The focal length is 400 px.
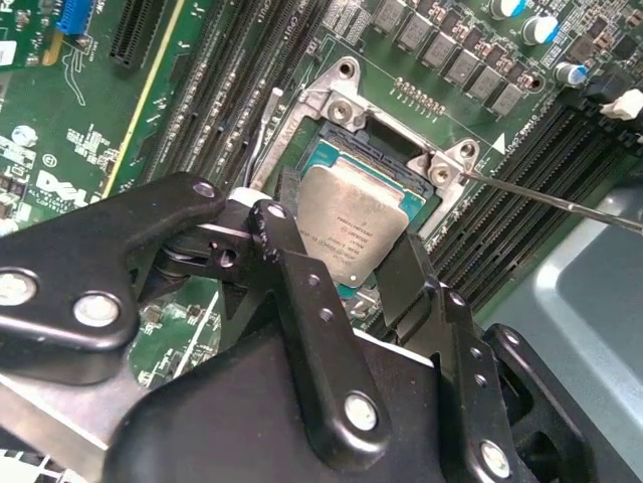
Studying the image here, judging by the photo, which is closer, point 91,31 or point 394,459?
point 394,459

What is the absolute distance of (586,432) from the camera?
88 millimetres

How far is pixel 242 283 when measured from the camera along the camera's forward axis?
0.107 meters

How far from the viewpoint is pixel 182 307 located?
19.0cm

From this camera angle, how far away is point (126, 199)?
0.086m

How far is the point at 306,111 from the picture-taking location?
14.8cm

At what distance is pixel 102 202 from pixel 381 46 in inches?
4.19

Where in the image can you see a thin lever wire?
(562, 203)

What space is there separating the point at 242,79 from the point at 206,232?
0.069m

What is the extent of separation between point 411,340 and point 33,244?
9.5 centimetres

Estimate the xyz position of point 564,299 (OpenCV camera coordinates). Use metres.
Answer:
(0.103, 0.025, 0.166)

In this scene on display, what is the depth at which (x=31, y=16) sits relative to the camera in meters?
0.113

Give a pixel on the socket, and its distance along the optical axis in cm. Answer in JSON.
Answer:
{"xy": [377, 155], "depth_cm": 15.3}

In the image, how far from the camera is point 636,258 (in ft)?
0.486

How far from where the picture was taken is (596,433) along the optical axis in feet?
0.293

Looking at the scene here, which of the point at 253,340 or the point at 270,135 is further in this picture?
the point at 270,135

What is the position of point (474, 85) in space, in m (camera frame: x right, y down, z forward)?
(0.055, -0.054, 0.139)

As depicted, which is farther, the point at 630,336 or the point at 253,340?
the point at 630,336

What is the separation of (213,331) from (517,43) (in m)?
0.178
